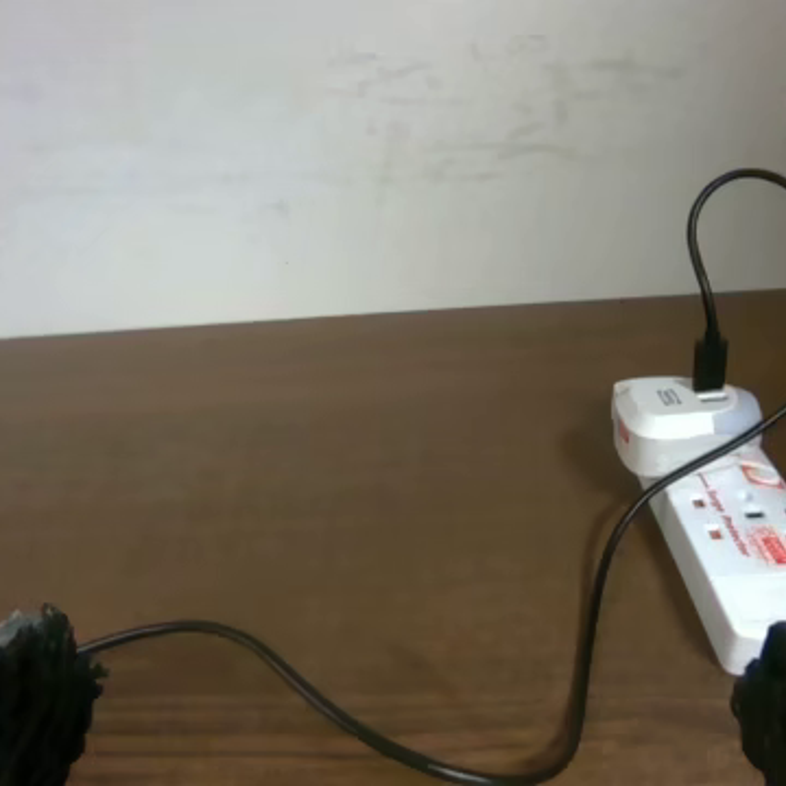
depth of the white adapter (centimeters) = 29.9
required lateral move for the white adapter = right
